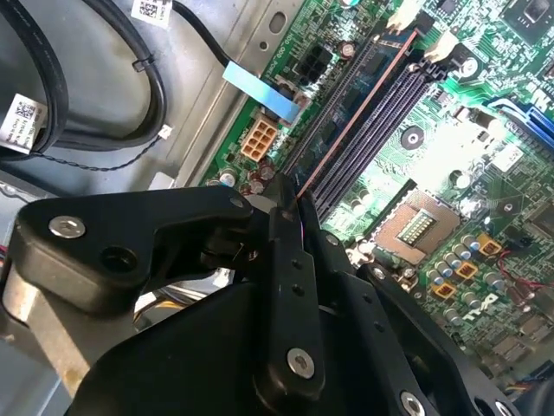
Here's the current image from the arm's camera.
Input: What's the camera depth reading for the point at (292, 264)? Reply in plain English.
Output: Measured from the camera, the point at (292, 264) is 92 mm away.
Input: Depth to the ram seen at (351, 121), please. Reply in plain English.
Output: Looking through the camera, the ram seen at (351, 121) is about 159 mm away.
Input: What depth would a depth sensor at the camera report for the point at (326, 291)? Reply in plain English.
Output: The camera is separated from the point at (326, 291) by 100 mm.
Input: Of the point at (246, 221) and the point at (121, 85), which sits deeper in the scene? Reply in plain English.
Output: Comparing how far the point at (246, 221) and the point at (121, 85) are from the camera, the farther is the point at (121, 85).
Input: The point at (357, 371) is how far from the camera? Reply in plain English.
Output: The camera is separated from the point at (357, 371) by 71 mm.
Input: How far does the ram seen at (351, 121) sit from the point at (357, 371)? Reply in plain English.
Output: A straight line from the point at (357, 371) to the ram seen at (351, 121) would be 117 mm long.
